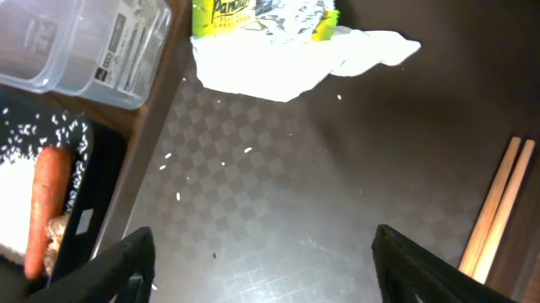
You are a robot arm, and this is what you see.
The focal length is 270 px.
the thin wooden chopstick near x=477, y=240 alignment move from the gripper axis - 13.5 cm right; 5.5 cm down.
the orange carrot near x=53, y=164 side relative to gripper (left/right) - Left.
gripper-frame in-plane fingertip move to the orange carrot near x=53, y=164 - 21.0 cm left; 5.2 cm down.
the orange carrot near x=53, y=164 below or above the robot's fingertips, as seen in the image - Above.
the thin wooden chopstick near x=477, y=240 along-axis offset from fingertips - 6.5 cm.
